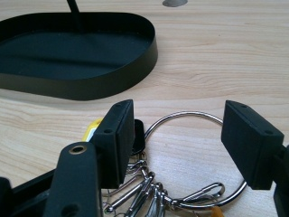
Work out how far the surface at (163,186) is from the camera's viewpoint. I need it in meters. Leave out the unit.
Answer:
0.141
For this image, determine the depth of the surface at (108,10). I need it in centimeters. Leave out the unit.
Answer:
39.7
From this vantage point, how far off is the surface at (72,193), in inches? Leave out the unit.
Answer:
2.1
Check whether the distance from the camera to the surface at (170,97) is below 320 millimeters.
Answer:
Yes
